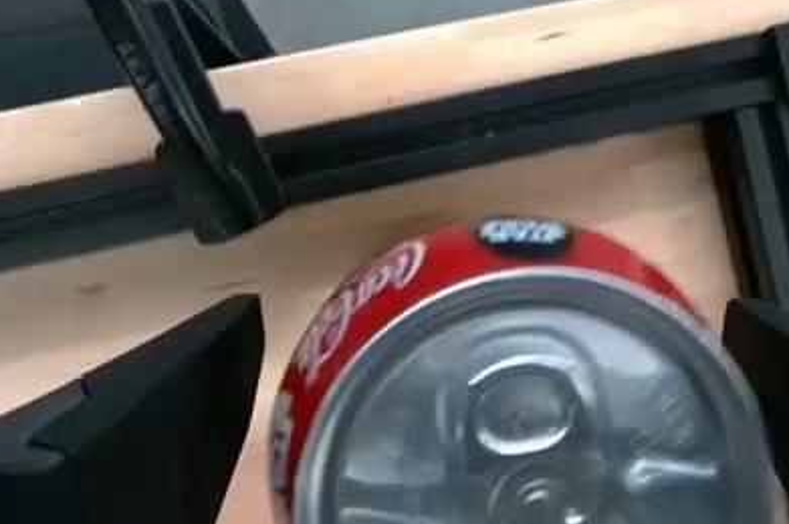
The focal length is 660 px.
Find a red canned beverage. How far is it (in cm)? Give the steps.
Position in the image: (519, 430)
Endpoints: (279, 395), (751, 395)
Size in pixels = 751 - 279 = 472 px
Real size: about 6.4 cm
Depth = focal length * real size / size in pixels = 660 * 6.4 / 472 = 8.9 cm
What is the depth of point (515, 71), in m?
0.189
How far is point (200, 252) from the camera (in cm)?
18.4
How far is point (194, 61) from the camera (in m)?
0.146
